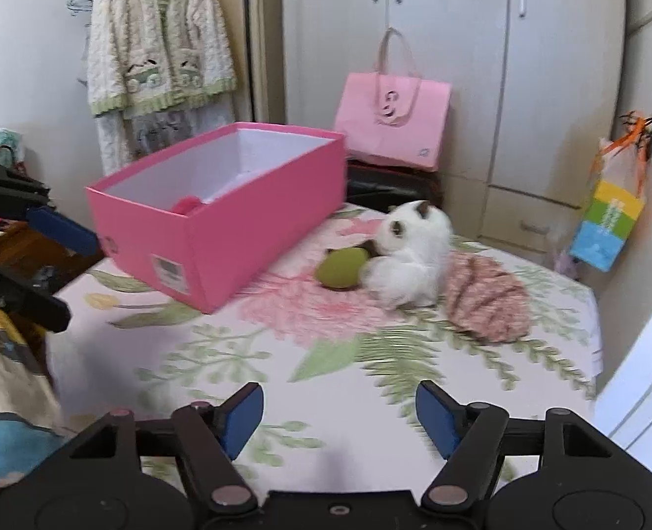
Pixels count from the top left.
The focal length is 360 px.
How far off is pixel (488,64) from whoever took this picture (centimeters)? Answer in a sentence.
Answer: From the lens, pixel (488,64) is about 86.1 centimeters away.
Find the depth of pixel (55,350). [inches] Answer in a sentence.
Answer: In this image, the depth of pixel (55,350) is roughly 11.8 inches.
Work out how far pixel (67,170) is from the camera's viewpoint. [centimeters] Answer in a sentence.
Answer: Pixel (67,170) lies at roughly 138.4 centimeters from the camera.
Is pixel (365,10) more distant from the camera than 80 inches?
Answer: no
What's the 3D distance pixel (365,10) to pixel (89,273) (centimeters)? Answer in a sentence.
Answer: Taking depth into account, pixel (365,10) and pixel (89,273) are 101.8 centimeters apart.
